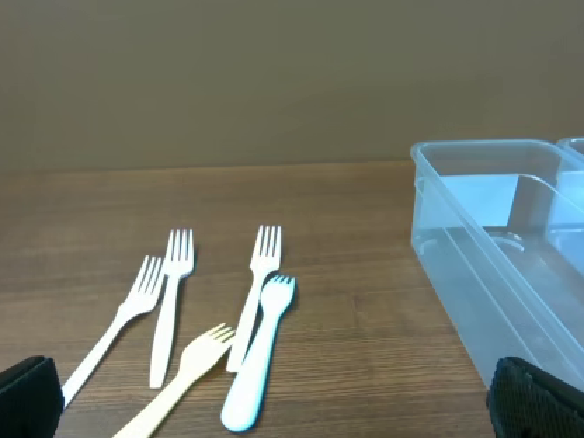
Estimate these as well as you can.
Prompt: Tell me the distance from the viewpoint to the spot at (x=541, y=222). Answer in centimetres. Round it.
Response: Close to 44 centimetres.

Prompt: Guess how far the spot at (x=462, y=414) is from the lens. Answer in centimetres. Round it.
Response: The depth is 29 centimetres.

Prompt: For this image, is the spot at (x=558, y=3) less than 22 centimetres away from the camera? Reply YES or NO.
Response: NO

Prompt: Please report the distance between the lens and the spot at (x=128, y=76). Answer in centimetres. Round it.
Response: 55 centimetres from the camera.

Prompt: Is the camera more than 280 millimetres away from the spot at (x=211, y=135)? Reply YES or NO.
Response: YES

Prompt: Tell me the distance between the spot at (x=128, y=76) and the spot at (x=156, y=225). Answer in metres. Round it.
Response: Somewhere around 0.20 metres.

